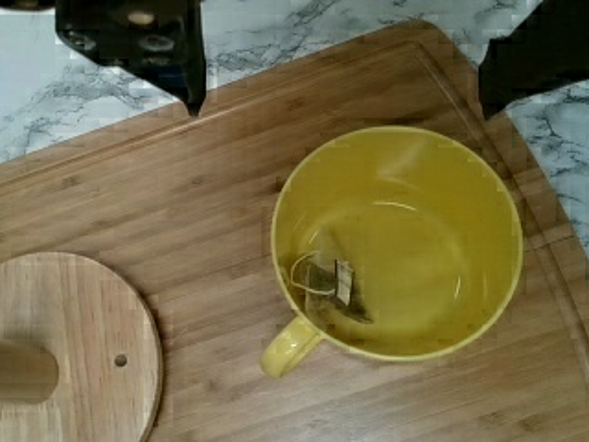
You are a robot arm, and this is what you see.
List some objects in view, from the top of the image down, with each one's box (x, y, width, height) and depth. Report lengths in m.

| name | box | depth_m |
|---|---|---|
| yellow mug | [261, 127, 262, 251] | 0.317 |
| tea bag | [291, 228, 81, 96] | 0.296 |

